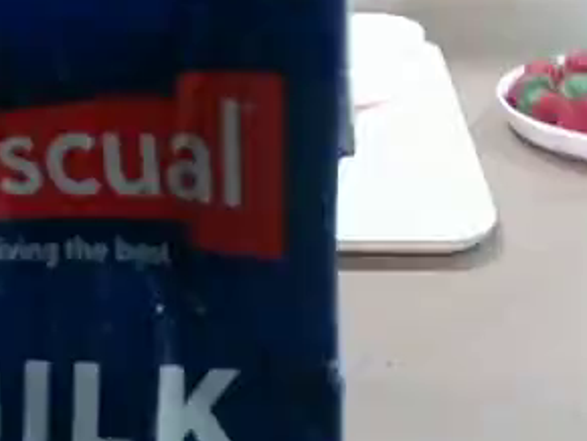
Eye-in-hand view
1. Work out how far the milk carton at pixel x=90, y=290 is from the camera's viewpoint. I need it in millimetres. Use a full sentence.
From where the picture was taken, the milk carton at pixel x=90, y=290 is about 79 mm away.
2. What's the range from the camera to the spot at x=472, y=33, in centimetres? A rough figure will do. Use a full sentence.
The estimated depth of the spot at x=472, y=33 from the camera is 83 cm.
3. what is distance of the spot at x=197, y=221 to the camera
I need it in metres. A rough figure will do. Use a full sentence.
Along the camera's viewing axis, the spot at x=197, y=221 is 0.08 m out.
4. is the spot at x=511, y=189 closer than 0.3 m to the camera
no
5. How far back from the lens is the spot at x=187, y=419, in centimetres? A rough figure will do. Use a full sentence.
The distance between the lens and the spot at x=187, y=419 is 8 cm.
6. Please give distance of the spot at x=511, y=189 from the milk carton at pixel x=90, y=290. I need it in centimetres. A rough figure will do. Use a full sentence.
The milk carton at pixel x=90, y=290 lies at a distance from the spot at x=511, y=189 of about 48 cm.
